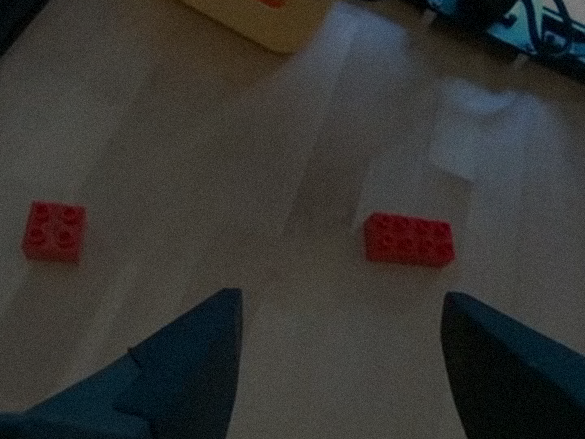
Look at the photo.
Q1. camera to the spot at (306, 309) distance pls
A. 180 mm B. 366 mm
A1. B

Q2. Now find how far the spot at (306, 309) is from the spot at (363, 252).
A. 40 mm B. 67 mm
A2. B

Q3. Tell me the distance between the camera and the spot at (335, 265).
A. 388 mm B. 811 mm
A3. A

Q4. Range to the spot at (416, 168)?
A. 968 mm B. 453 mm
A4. B

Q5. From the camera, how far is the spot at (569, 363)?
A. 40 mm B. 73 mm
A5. B

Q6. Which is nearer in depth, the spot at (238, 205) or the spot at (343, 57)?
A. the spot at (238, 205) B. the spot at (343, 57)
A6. A

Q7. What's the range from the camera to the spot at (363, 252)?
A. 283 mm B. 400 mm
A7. B

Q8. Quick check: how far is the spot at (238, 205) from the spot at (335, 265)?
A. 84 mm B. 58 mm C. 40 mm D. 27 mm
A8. A

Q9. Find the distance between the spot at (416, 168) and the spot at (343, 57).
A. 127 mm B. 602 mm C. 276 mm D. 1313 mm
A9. A

